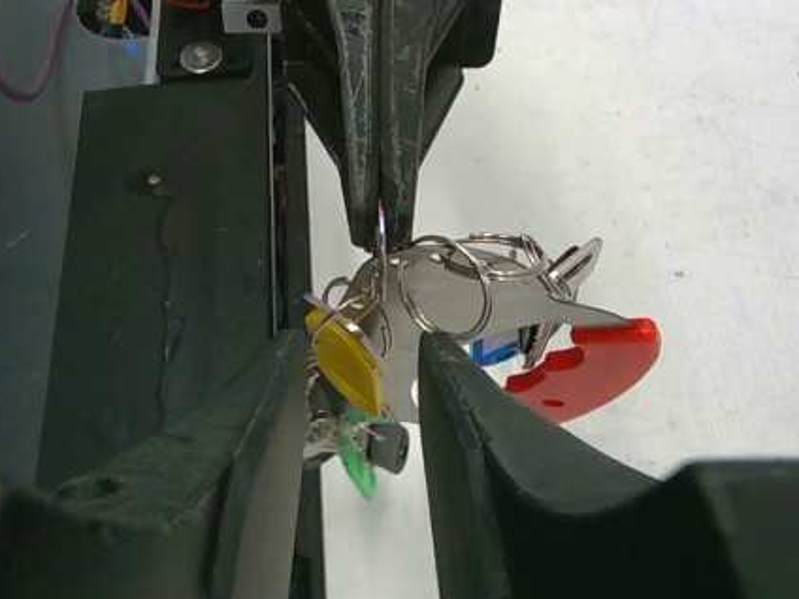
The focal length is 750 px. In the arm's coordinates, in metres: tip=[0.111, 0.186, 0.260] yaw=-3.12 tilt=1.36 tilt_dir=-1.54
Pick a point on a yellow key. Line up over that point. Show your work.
Yellow key: pixel (347, 360)
Where the gripper would land: (366, 380)
Gap right in the picture ≈ -0.004 m
Gap up in the picture ≈ 0.004 m
Picture right, in the arm's axes = (cos(yaw), sin(yaw)) = (cos(-3.12), sin(-3.12)) = (-1.000, -0.022)
Picture up, in the arm's axes = (-sin(yaw), cos(yaw)) = (0.022, -1.000)
Move = gap right * picture right + gap up * picture up = -0.004 * (-1.000, -0.022) + 0.004 * (0.022, -1.000) = (0.004, -0.004) m
Target = tip + move = (0.111, 0.186) + (0.004, -0.004) = (0.115, 0.182) m
Length of the move = sqrt(0.004^2 + (-0.004)^2) = 0.006 m
Lined up already (within 0.02 m)? 0.006 < 0.02, so yes
